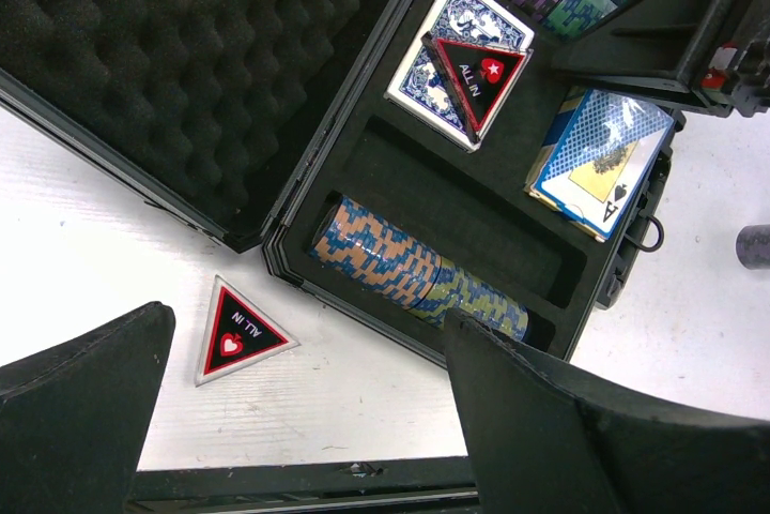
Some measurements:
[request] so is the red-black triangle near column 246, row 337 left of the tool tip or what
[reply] yep
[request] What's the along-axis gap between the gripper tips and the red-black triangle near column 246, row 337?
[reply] ~71 millimeters
